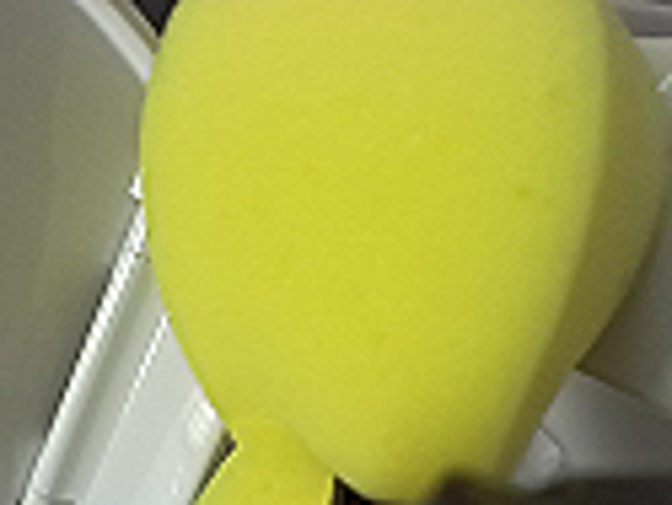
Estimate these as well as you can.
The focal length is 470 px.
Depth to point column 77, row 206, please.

20.6 cm

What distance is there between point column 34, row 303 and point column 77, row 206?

4.9 cm

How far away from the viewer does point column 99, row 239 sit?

21.4 cm

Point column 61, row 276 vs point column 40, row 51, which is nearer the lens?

Point column 40, row 51

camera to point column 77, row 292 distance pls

21.5 cm

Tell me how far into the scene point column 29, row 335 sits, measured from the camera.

20.8 cm

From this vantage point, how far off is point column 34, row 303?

20.6 cm

